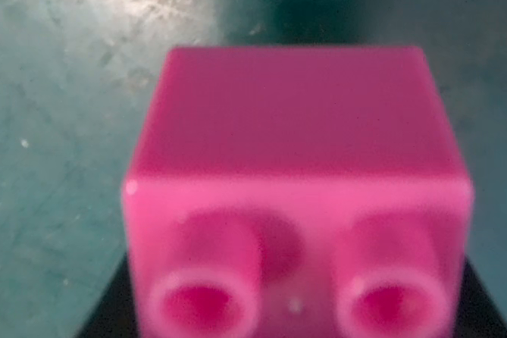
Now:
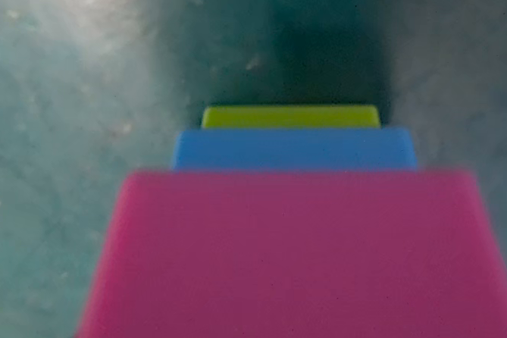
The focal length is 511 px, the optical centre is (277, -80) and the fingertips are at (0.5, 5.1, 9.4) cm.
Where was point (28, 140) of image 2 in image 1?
[59, 88]
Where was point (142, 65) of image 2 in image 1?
[162, 26]
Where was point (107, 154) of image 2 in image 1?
[125, 105]
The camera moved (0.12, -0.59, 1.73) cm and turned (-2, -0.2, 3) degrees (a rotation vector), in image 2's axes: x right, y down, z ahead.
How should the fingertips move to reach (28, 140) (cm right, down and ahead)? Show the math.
Match in image 1: (59, 88)
Lens distortion: small
Without the rotation = (59, 88) rotated by (2, 0.2, -3) degrees = (72, 79)
Shift in y = 79 - 140 = -61 px
Pixels from centre = 79 - (-80) = 159 px
Depth = (focal length · move down - pixels from centre · move ahead) / shift = (511 · (-0.59) - 159 · 1.73) / (-61) = (-301.49 - 275.07) / (-61) = -576.56 / (-61) = 9.5 cm
Right of the camera ≈ -4.6 cm
Down from the camera ≈ 3.8 cm
Offset = (right, down, depth) - fingertips = (-4.6, 3.8, 9.5) - (0.5, 5.1, 9.4) = (-5.1, -1.3, 0.1) cm
Would the fingertips close on that exact spot? no
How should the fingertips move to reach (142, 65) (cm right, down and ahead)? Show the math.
Match in image 1: (162, 26)
Lens distortion: small
Without the rotation = (162, 26) rotated by (2, 0.2, -3) degrees = (170, 13)
Shift in y = 13 - 65 = -52 px
Pixels from centre = 13 - (-80) = 93 px
Depth = (focal length · move down - pixels from centre · move ahead) / shift = (511 · (-0.59) - 93 · 1.73) / (-52) = (-301.49 - 160.89) / (-52) = -462.38 / (-52) = 8.9 cm
Right of the camera = (x - centre x) · depth / focal length = (142 - 277) · 8.9 / 511 = -2.4 cm
Down from the camera = (y - centre y) · depth / focal length = (65 - (-80)) · 8.9 / 511 = 2.5 cm
Offset = (right, down, depth) - fingertips = (-2.4, 2.5, 8.9) - (0.5, 5.1, 9.4) = (-2.9, -2.6, -0.5) cm
Would the fingertips close on that exact spot? no
